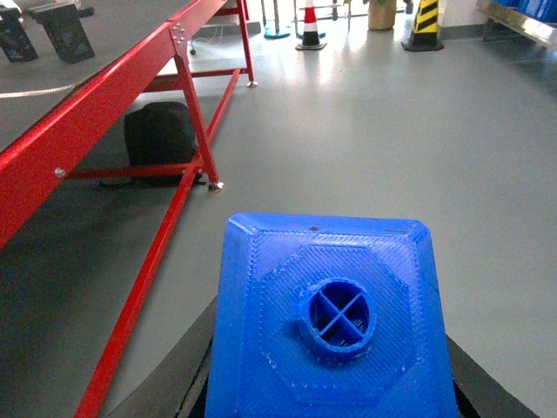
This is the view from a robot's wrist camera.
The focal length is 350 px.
At what distance from the camera does the surface at x=225, y=377 appear? Measure in centimeters. No need to be exact.
Answer: 6 cm
Is the surface at x=231, y=206 more in the foreground than the surface at x=43, y=108? Answer yes or no.
Answer: No
The surface at x=182, y=390 and the surface at x=191, y=170: which of them is farther from the lens?
Answer: The surface at x=191, y=170
How far off is the surface at x=43, y=108 from the surface at x=225, y=377? Measure in centimeters. No need to be exact.
Answer: 87 cm
Is the surface at x=231, y=333 further back in the scene than the surface at x=40, y=19? Answer yes or no.
Answer: No
How far is the surface at x=231, y=206 from the surface at x=40, y=19? Measure in centimeters. No need to be exact.
Answer: 101 cm
